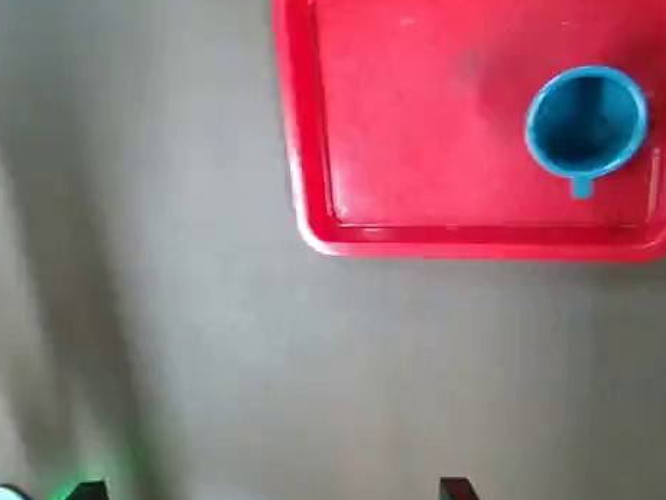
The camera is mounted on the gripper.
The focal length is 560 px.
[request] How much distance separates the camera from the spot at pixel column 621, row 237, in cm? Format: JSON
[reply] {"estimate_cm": 45.7}
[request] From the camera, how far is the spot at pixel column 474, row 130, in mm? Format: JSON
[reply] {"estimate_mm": 496}
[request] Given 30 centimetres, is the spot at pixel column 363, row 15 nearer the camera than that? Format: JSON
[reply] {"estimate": false}
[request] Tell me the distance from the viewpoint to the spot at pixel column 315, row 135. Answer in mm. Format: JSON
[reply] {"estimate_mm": 547}
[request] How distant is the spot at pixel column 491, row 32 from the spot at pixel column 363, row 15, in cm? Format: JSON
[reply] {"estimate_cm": 11.2}
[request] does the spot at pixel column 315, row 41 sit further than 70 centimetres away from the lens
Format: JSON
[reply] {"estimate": false}
